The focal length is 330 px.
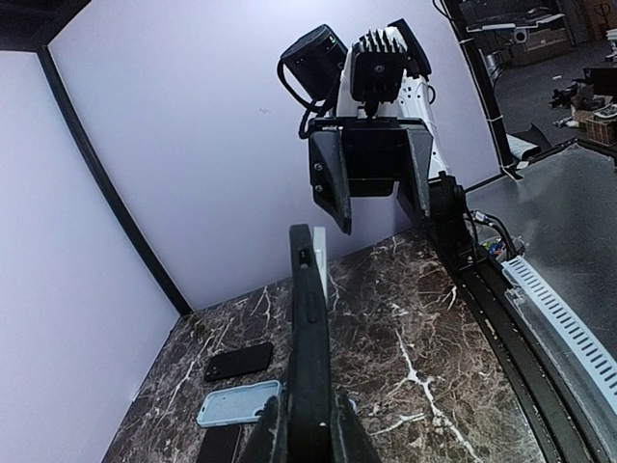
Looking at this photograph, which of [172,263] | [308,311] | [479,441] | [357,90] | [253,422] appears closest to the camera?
[308,311]

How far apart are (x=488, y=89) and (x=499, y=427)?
716mm

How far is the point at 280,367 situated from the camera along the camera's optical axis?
1.771 feet

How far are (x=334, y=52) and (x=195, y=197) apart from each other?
654mm

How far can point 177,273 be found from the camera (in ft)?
3.13

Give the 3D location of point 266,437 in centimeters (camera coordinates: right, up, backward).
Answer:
(-0.8, -4.7, -6.6)

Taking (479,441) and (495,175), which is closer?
(479,441)

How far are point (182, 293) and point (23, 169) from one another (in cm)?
59.8

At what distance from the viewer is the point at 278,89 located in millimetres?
722

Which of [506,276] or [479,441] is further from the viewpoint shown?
[506,276]

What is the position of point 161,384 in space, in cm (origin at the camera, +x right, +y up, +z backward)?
(-30.7, -33.4, -63.5)

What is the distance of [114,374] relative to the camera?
63.3cm

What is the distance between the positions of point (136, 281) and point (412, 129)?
33.35 inches

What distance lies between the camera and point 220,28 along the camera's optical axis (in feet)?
2.19

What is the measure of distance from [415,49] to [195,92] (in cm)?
52.1

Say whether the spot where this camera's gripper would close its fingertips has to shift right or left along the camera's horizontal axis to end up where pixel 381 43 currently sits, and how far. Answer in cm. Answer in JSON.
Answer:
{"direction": "right", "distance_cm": 5.0}

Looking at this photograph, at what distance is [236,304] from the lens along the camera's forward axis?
825 millimetres

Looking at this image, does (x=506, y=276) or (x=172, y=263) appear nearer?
(x=506, y=276)

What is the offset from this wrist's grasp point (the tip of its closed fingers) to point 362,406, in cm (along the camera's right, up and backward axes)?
(8.0, -17.5, -29.9)

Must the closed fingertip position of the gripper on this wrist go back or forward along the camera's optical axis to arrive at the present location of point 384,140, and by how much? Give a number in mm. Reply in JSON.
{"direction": "forward", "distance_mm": 155}

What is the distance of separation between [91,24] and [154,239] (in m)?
0.67

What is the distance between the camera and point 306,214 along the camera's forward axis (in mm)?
842

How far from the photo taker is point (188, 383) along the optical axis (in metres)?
0.60

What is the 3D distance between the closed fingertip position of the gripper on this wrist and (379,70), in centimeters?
20.5

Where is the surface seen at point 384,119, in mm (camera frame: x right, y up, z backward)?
(68, 93, -254)

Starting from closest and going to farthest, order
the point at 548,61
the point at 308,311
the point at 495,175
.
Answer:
the point at 308,311
the point at 495,175
the point at 548,61

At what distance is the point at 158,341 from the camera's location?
2.715 feet
